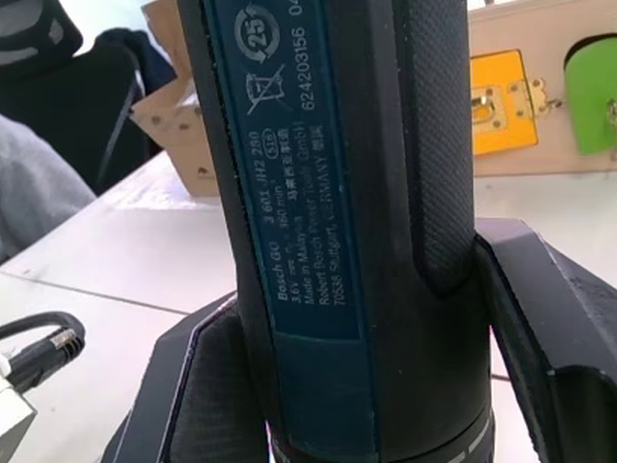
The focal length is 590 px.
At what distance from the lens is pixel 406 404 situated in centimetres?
7.7

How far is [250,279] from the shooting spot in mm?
75

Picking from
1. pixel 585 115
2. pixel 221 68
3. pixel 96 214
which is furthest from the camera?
pixel 96 214

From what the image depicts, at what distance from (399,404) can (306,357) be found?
1.4 cm

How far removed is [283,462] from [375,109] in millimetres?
55

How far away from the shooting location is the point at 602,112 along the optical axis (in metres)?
0.36

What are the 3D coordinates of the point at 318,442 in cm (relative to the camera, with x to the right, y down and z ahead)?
(0.1, 2.9, 8.0)

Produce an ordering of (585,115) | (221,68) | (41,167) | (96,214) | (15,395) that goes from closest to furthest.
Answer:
1. (221,68)
2. (15,395)
3. (585,115)
4. (96,214)
5. (41,167)

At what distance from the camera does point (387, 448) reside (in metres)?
0.08

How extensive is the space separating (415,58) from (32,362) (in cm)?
14.6

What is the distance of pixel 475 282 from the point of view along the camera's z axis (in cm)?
7.9

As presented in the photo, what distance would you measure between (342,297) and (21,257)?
1.924ft

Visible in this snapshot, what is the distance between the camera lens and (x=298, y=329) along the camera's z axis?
0.07 metres

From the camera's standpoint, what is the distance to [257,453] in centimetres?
8.4

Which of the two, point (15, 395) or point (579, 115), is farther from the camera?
point (579, 115)

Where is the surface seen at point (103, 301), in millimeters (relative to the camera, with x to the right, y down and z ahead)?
(-158, 55, 457)

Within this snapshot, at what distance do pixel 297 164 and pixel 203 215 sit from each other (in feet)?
1.63

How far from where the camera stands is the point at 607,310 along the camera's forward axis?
0.06 metres

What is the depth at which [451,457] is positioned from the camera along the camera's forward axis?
8.3cm

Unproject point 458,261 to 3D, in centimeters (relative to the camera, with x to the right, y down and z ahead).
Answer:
(1.9, 0.4, 7.6)

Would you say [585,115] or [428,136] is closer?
[428,136]

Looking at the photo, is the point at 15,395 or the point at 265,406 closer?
the point at 265,406
